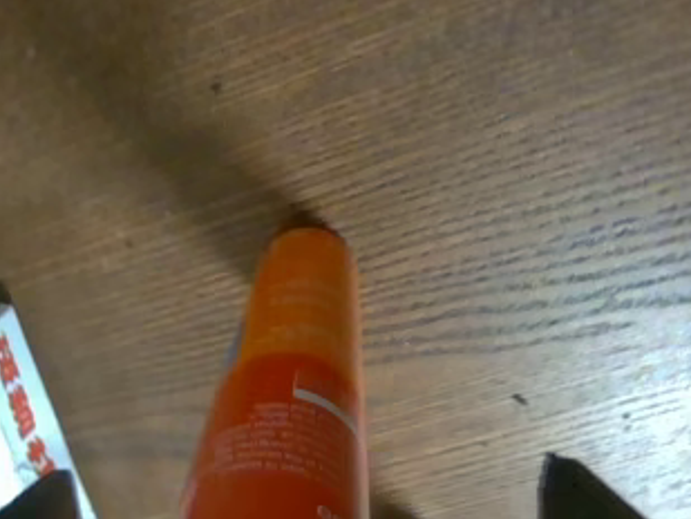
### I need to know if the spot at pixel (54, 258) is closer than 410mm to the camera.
Yes.

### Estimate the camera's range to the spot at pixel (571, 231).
Depth: 19.9cm.

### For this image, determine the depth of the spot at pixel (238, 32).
Estimated at 18.1cm.

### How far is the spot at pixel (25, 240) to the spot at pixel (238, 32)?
Around 8.4cm.

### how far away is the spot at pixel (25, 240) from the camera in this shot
Approximately 19.9cm.

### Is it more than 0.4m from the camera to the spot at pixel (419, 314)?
No.

